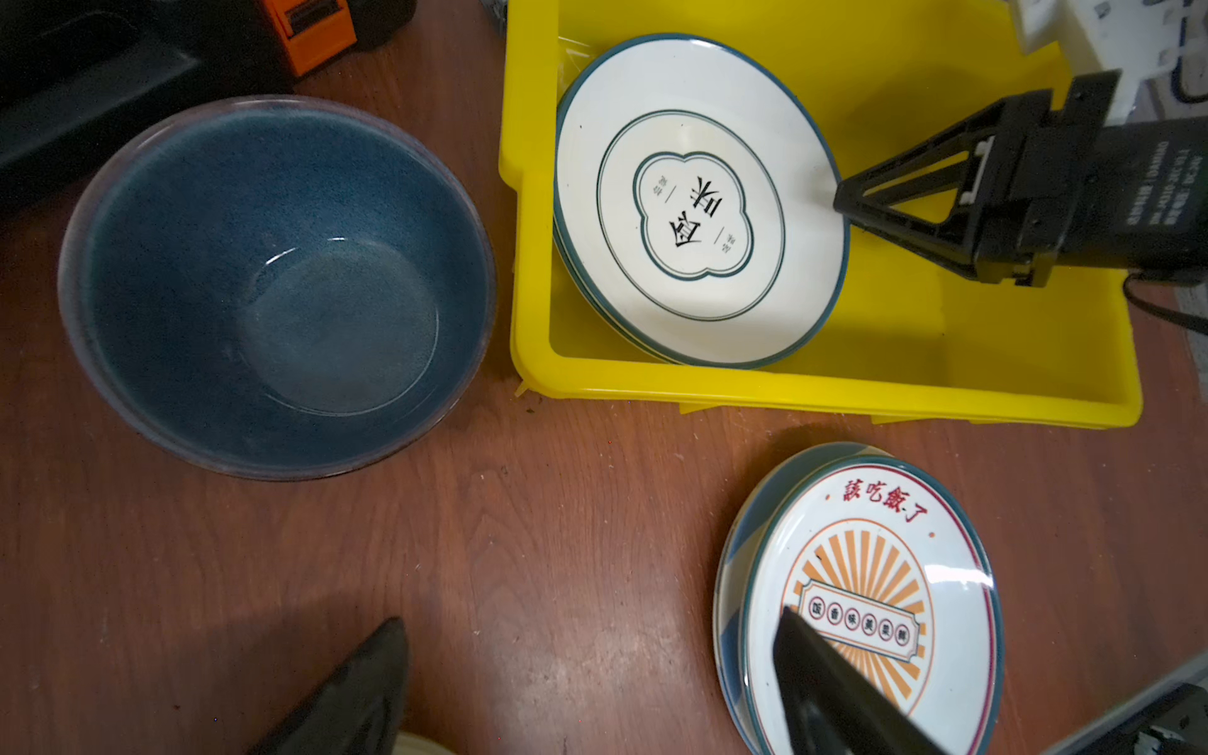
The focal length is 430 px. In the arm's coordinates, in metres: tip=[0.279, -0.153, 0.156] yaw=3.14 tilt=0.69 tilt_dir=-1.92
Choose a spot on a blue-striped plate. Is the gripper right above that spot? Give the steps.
Blue-striped plate: pixel (732, 589)
Spot straight below the gripper: (515, 542)
Error right in the image ≈ 0.120 m
Error up in the image ≈ -0.027 m
Image right, in the arm's axes = (cos(yaw), sin(yaw)) = (cos(3.14), sin(3.14)) = (-1.000, 0.002)
Image up, in the arm's axes = (-sin(yaw), cos(yaw)) = (-0.002, -1.000)
Move = error right × image right + error up × image up = 0.120 × (-1.000, 0.002) + (-0.027) × (-0.002, -1.000) = (-0.120, 0.027) m
Target = tip + move = (0.279, -0.153) + (-0.120, 0.027) = (0.159, -0.126) m
Length of the move = √((-0.120)² + 0.027²) = 0.123 m
Lined up (within 0.02 m)? 0.123 ≥ 0.02, so no
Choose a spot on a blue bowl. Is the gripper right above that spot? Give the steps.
Blue bowl: pixel (280, 288)
Spot straight below the gripper: (515, 542)
Error right in the image ≈ -0.118 m
Error up in the image ≈ 0.119 m
Image right, in the arm's axes = (cos(yaw), sin(yaw)) = (cos(3.14), sin(3.14)) = (-1.000, 0.002)
Image up, in the arm's axes = (-sin(yaw), cos(yaw)) = (-0.002, -1.000)
Move = error right × image right + error up × image up = -0.118 × (-1.000, 0.002) + 0.119 × (-0.002, -1.000) = (0.118, -0.119) m
Target = tip + move = (0.279, -0.153) + (0.118, -0.119) = (0.397, -0.272) m
Length of the move = √(0.118² + (-0.119)²) = 0.168 m
Lined up (within 0.02 m)? 0.168 ≥ 0.02, so no
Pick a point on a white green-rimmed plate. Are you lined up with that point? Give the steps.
White green-rimmed plate: pixel (699, 203)
Spot straight below the gripper: (515, 542)
Error right in the image ≈ 0.110 m
Error up in the image ≈ 0.194 m
Image right, in the arm's axes = (cos(yaw), sin(yaw)) = (cos(3.14), sin(3.14)) = (-1.000, 0.002)
Image up, in the arm's axes = (-sin(yaw), cos(yaw)) = (-0.002, -1.000)
Move = error right × image right + error up × image up = 0.110 × (-1.000, 0.002) + 0.194 × (-0.002, -1.000) = (-0.110, -0.194) m
Target = tip + move = (0.279, -0.153) + (-0.110, -0.194) = (0.169, -0.347) m
Length of the move = √((-0.110)² + (-0.194)²) = 0.223 m
Lined up (within 0.02 m)? 0.223 ≥ 0.02, so no
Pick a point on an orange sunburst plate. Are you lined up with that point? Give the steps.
Orange sunburst plate: pixel (862, 589)
Spot straight below the gripper: (515, 542)
Error right in the image ≈ 0.221 m
Error up in the image ≈ -0.036 m
Image right, in the arm's axes = (cos(yaw), sin(yaw)) = (cos(3.14), sin(3.14)) = (-1.000, 0.002)
Image up, in the arm's axes = (-sin(yaw), cos(yaw)) = (-0.002, -1.000)
Move = error right × image right + error up × image up = 0.221 × (-1.000, 0.002) + (-0.036) × (-0.002, -1.000) = (-0.221, 0.036) m
Target = tip + move = (0.279, -0.153) + (-0.221, 0.036) = (0.058, -0.117) m
Length of the move = √((-0.221)² + 0.036²) = 0.224 m
Lined up (within 0.02 m)? 0.224 ≥ 0.02, so no
